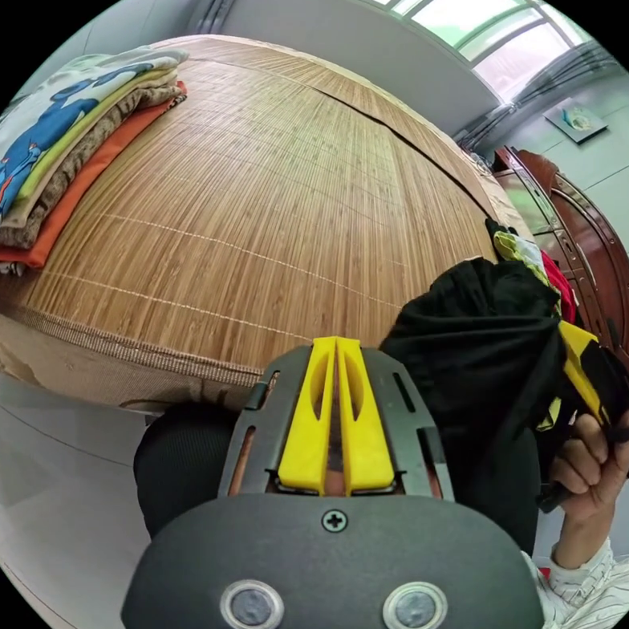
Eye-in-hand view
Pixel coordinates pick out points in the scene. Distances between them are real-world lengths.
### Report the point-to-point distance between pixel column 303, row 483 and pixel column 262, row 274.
0.189 meters

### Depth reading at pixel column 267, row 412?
0.077 meters

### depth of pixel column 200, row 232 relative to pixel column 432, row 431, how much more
0.137 meters

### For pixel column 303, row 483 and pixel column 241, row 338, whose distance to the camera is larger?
Pixel column 241, row 338

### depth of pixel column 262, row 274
0.216 meters

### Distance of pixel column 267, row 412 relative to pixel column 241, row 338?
0.116 meters

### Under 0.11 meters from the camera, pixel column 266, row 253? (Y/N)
N

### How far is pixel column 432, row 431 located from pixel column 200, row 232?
0.241 meters

